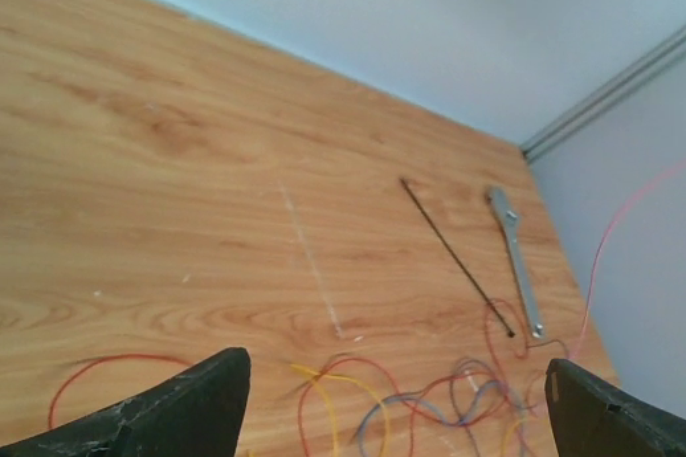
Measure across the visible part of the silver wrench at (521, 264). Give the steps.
Real size ≈ 23.6 cm
Opposite edges: (496, 186), (544, 333)
Apparent size = √((544 - 496)² + (333 - 186)²) = 155 px
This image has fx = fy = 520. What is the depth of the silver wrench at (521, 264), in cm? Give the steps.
Depth = focal length · real size / apparent size = 520 · 23.6 / 155 = 79.2 cm
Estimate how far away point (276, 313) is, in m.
0.438
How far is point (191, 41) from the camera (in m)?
0.503
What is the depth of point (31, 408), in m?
0.294
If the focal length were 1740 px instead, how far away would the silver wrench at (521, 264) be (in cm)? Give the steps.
Depth = focal length · real size / apparent size = 1740 · 23.6 / 155 = 264.9 cm
